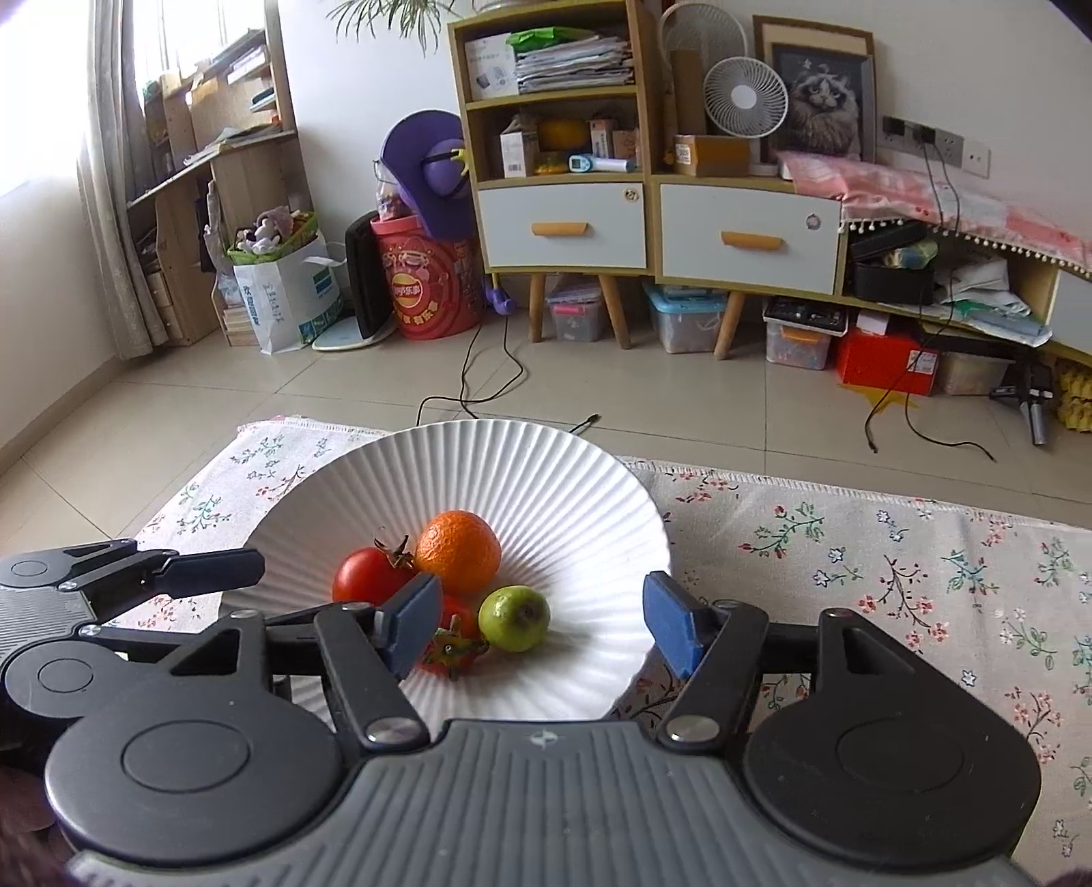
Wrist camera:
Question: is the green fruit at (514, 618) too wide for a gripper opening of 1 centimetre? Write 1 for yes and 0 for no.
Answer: 1

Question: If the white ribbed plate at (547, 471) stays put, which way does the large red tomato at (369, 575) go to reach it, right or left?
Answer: right

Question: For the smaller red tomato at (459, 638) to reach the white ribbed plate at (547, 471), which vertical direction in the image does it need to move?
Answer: up

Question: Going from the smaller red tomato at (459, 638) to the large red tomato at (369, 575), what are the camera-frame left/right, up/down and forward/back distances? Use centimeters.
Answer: left: 4.2, up: 2.0, forward: 1.9

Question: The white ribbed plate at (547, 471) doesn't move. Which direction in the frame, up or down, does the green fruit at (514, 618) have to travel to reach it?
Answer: up

